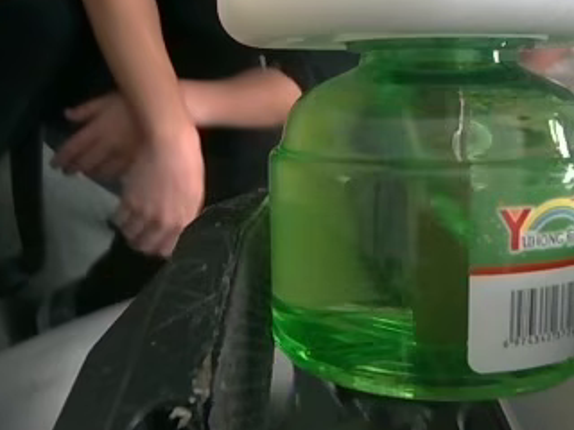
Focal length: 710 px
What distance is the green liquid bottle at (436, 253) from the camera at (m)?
Roughly 0.074 m.
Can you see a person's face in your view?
No, only arms and hands.
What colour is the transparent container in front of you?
Green
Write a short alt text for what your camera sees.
A see-through container with a barcode label stands close to the camera, with a person's hands blurred in the background.
